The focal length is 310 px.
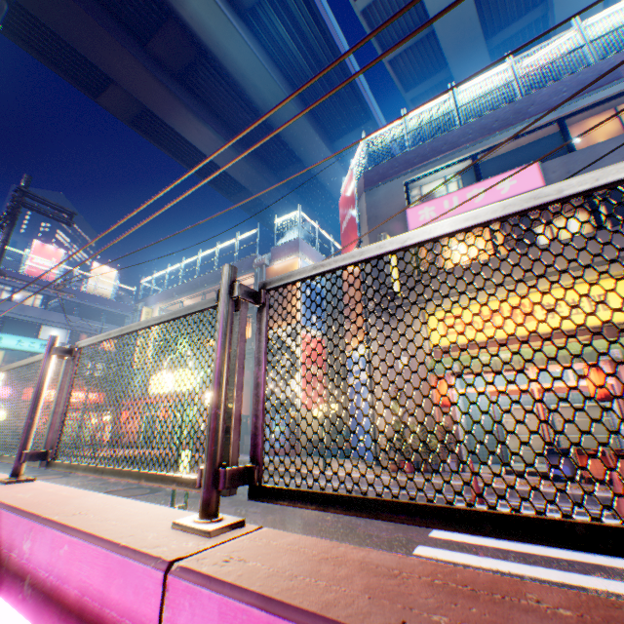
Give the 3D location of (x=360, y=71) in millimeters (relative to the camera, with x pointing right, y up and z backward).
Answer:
(449, 2234, -2900)

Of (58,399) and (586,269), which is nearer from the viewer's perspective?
(58,399)

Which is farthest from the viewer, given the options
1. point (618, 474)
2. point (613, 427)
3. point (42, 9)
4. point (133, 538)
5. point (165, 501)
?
point (42, 9)

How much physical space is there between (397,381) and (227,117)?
2616 centimetres

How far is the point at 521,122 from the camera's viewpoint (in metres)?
11.5

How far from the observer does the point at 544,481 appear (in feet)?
26.3

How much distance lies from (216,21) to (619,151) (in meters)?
21.7

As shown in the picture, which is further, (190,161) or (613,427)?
(190,161)

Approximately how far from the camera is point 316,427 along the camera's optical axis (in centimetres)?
1741

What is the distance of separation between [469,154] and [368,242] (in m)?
5.09

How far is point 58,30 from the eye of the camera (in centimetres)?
1903

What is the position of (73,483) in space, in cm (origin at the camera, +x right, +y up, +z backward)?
(-762, -547, -997)

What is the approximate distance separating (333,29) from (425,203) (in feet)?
57.9

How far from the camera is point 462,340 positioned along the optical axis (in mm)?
10625

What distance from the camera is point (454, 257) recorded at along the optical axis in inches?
475

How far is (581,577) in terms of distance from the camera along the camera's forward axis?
3502 mm

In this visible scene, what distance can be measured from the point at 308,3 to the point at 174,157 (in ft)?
56.8

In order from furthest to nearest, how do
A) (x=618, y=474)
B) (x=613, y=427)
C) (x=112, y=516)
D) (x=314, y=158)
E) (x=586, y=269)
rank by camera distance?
(x=314, y=158), (x=613, y=427), (x=586, y=269), (x=112, y=516), (x=618, y=474)

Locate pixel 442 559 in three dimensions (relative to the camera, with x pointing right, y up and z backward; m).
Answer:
(1.68, -3.19, -4.03)

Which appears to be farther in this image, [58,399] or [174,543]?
[58,399]

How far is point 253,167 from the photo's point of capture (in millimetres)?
29297

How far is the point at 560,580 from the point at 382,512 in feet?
13.2

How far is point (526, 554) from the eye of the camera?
4141 millimetres
